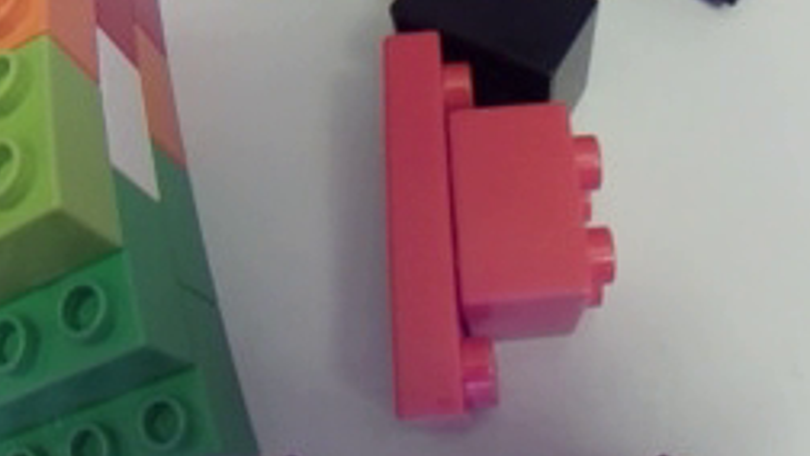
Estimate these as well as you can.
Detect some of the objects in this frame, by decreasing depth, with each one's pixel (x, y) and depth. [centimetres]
1. green toy brick: [178, 216]; 13.2 cm
2. red toy brick: [531, 258]; 10.6 cm
3. red toy brick: [438, 370]; 10.2 cm

